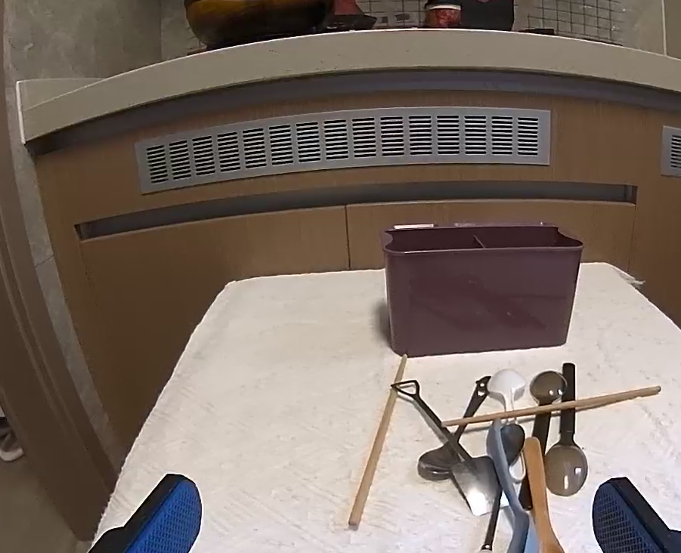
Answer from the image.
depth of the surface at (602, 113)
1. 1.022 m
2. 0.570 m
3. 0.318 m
2. 0.570 m

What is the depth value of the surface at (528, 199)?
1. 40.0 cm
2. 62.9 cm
2. 62.9 cm

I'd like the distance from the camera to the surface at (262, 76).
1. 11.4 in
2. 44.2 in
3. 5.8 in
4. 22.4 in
4. 22.4 in

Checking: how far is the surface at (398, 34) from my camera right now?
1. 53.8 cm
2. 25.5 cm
1. 53.8 cm

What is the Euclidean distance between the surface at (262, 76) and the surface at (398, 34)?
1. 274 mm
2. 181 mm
2. 181 mm

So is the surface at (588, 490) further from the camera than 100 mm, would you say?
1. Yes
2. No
1. Yes

